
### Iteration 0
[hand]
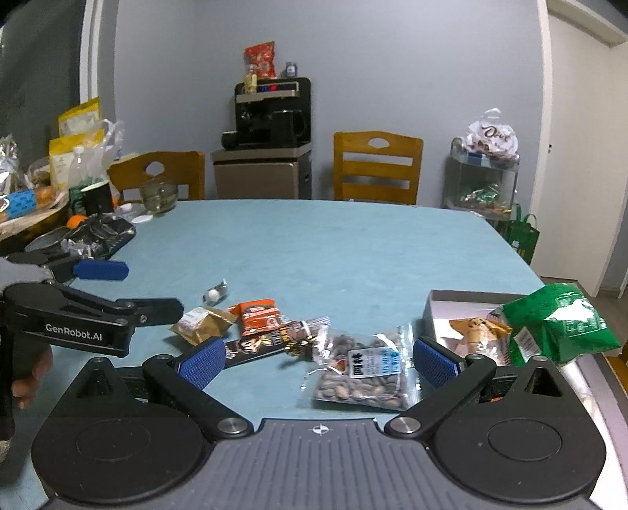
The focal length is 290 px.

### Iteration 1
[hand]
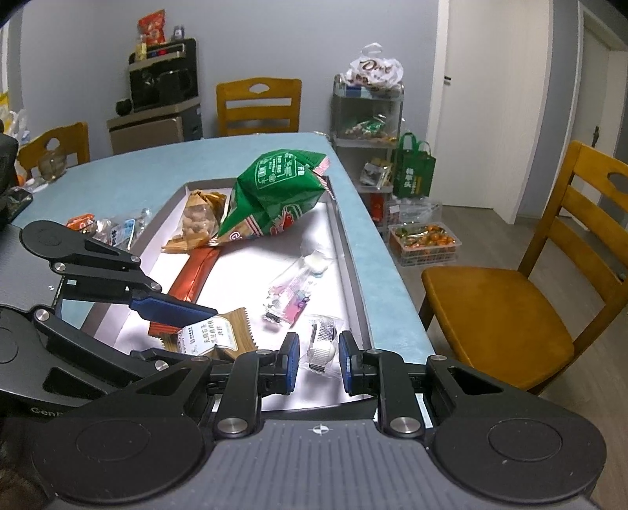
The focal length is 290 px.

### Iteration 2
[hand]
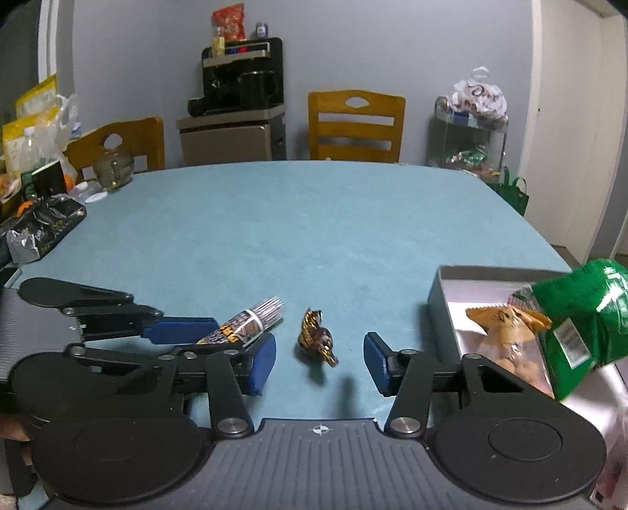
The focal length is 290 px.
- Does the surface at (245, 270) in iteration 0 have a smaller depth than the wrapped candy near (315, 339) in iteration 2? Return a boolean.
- False
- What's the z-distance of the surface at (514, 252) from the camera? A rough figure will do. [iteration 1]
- 1625 mm
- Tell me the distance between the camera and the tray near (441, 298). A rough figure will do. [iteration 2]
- 192 mm
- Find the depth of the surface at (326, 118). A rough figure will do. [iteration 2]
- 1231 mm
